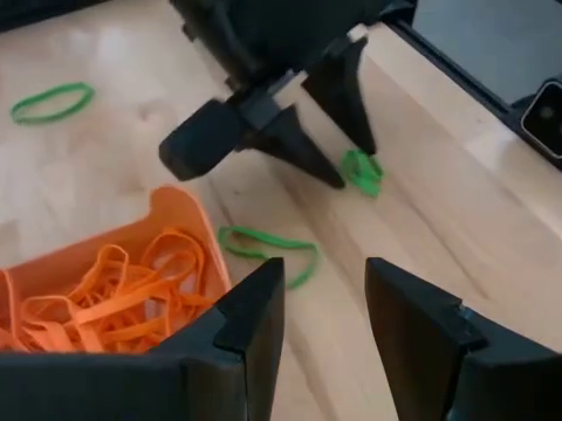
### Quick one: depth of point 196,205?
Around 20.4 cm

### What's the depth of point 335,76 in this frame?
Around 25.4 cm

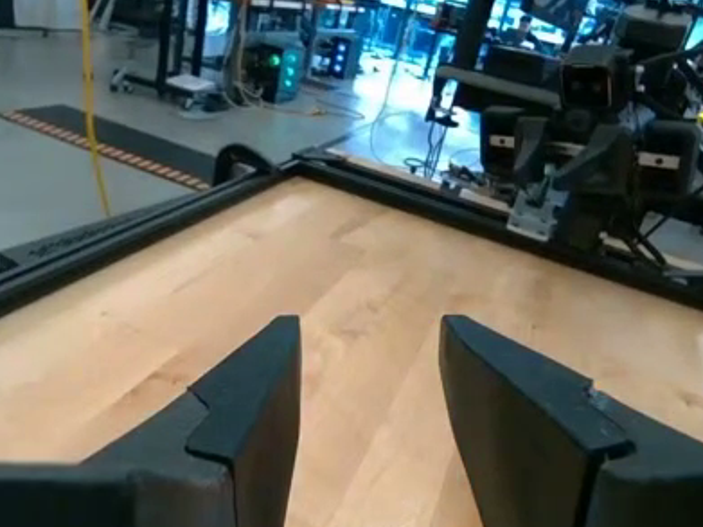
### Quick one: depth of point 351,24?
Around 488.0 cm

### What's the depth of point 261,9 in this frame?
Around 457.7 cm

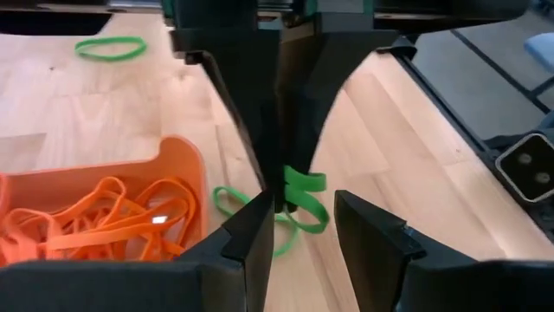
### Quick one: depth of point 286,139?
Around 11.0 cm

### What's the depth of point 52,109 in this frame?
Around 25.1 cm

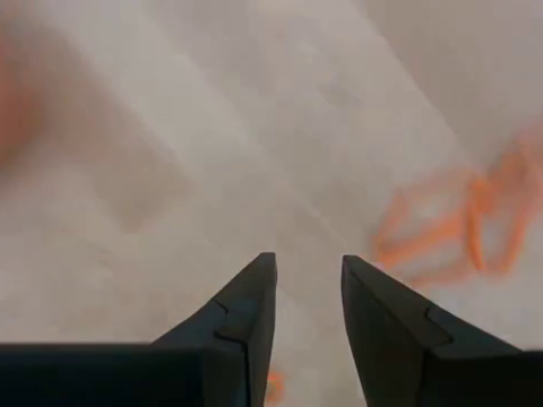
### Quick one: depth of point 406,144?
Around 21.8 cm

### What's the depth of point 328,251 in this frame?
Around 22.3 cm

